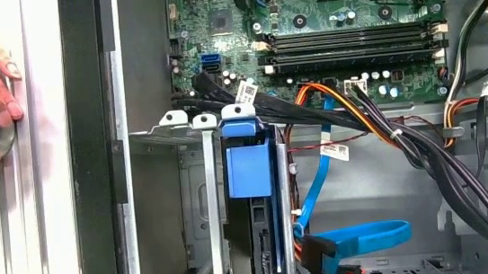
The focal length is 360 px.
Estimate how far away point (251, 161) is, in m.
0.185
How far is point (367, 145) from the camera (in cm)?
33.7
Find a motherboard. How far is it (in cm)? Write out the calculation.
Position in the image: (277, 16)
Opposite edges: (168, 23), (444, 23)
Size in the image = 444 - 168 = 276 px
Actual size ≈ 24.3 cm
Distance = focal length × actual size / size in the image = 360 × 24.3 / 276 = 31.7 cm
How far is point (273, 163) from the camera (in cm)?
19.7
